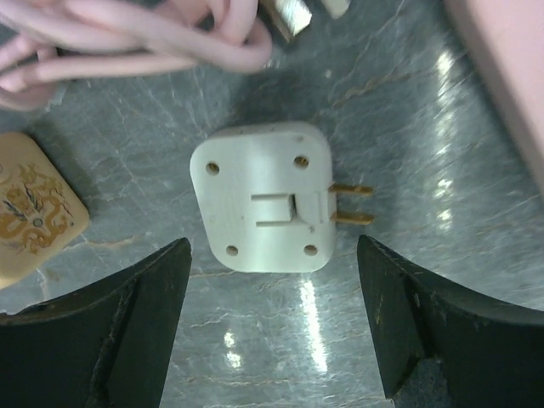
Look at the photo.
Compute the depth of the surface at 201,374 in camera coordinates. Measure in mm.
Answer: Approximately 228 mm
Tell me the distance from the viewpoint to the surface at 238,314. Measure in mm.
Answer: Approximately 193 mm
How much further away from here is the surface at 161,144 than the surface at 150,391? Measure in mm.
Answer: Approximately 48 mm
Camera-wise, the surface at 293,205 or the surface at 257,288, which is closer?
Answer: The surface at 293,205
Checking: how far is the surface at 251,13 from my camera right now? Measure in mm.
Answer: Approximately 86 mm
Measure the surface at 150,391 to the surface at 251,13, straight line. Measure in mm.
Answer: Approximately 114 mm
